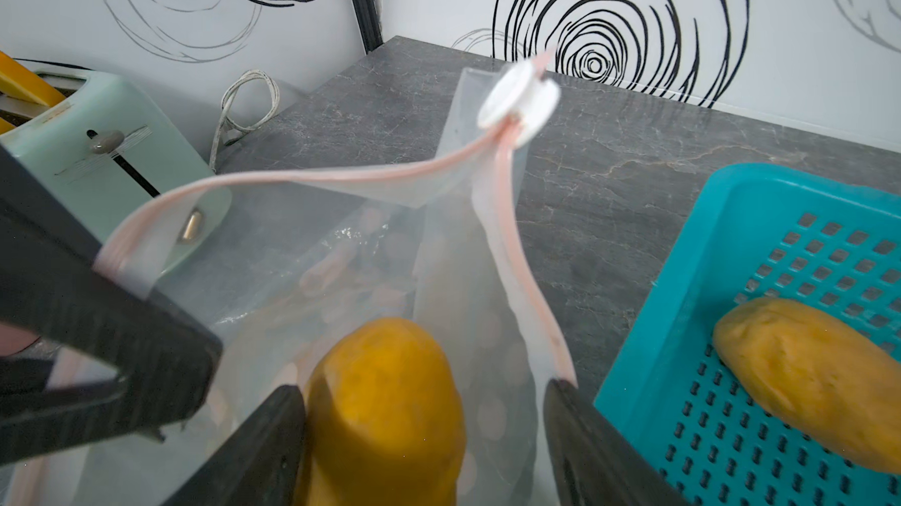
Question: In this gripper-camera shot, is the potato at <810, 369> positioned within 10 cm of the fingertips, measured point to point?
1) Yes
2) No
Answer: 2) No

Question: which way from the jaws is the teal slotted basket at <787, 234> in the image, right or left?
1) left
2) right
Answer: 2) right

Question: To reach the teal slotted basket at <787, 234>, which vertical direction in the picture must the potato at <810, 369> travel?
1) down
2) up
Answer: 2) up

